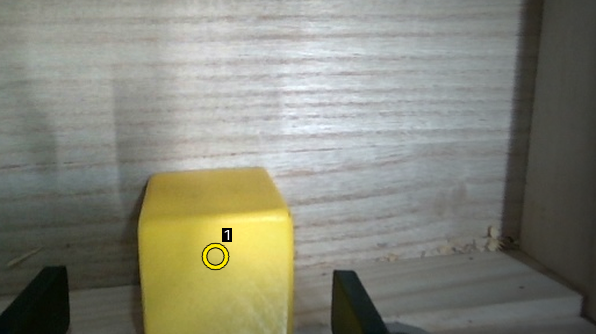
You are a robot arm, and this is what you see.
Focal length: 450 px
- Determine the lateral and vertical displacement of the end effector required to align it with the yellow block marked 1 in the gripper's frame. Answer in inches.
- right 0.2 inches, up 0.7 inches
